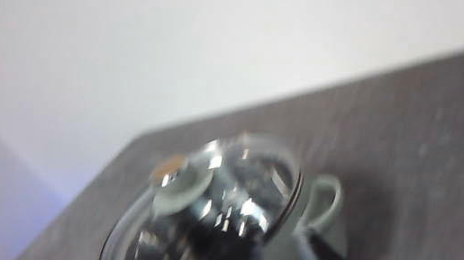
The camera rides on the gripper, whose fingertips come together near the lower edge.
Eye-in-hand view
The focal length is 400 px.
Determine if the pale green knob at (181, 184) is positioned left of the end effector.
Yes.
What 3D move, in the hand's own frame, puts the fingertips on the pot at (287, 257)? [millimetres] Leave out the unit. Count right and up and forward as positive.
1, -141, 198
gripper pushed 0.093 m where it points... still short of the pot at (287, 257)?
Yes.
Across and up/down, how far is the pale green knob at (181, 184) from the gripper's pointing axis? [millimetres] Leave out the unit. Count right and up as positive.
-122, -131
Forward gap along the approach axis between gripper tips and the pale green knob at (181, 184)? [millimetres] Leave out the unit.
328
